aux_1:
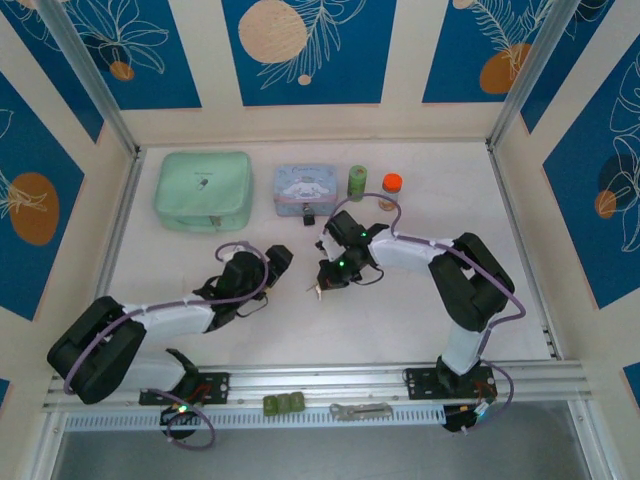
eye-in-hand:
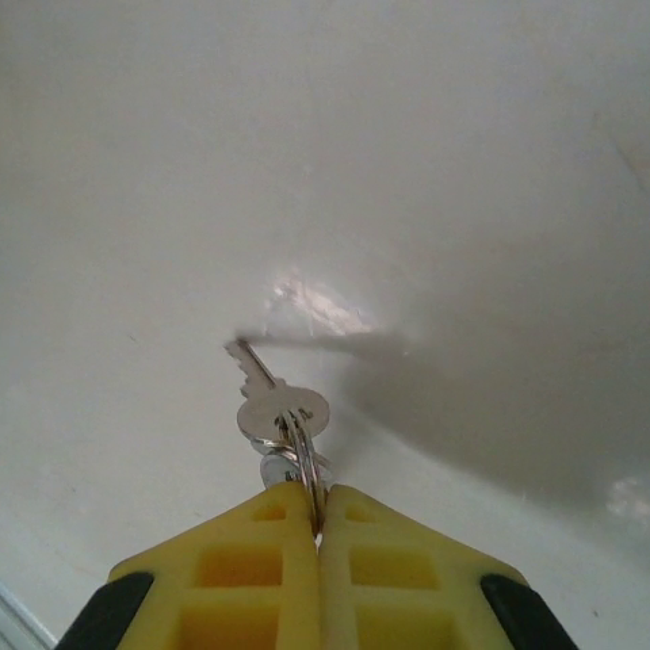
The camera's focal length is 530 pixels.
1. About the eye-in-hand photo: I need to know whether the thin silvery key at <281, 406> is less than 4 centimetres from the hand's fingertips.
Yes
